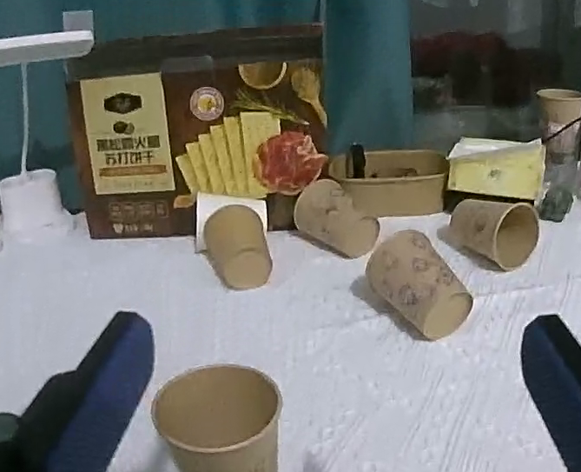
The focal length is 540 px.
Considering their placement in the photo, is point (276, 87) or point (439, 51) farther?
point (439, 51)

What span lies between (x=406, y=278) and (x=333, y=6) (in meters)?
0.41

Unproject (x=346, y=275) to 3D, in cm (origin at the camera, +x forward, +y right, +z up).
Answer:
(57.7, 6.0, -4.4)

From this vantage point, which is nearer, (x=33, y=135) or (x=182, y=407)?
(x=182, y=407)

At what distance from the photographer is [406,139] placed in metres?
0.77

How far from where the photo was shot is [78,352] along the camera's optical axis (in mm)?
471

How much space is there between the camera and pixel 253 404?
1.041ft

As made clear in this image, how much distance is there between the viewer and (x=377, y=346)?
0.46m

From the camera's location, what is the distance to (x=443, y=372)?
1.366 feet

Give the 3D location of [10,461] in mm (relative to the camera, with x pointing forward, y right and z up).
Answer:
(69, -44, -36)

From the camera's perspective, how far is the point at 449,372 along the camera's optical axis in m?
0.42

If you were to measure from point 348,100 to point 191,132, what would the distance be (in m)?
0.23

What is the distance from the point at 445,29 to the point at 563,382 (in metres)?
1.18

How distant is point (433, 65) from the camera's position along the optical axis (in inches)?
43.52

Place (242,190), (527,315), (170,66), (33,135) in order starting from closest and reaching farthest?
1. (527,315)
2. (170,66)
3. (242,190)
4. (33,135)

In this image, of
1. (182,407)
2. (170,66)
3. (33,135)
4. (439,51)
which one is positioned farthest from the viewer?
(439,51)

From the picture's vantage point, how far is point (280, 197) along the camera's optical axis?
677 millimetres

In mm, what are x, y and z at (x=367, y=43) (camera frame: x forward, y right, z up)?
(679, 103, 258)

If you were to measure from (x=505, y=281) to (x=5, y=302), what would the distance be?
0.55 metres

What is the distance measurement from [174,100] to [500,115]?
2.841 ft

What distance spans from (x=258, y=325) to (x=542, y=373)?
417 mm

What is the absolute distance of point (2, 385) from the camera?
419 millimetres

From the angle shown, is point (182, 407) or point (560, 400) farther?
point (182, 407)
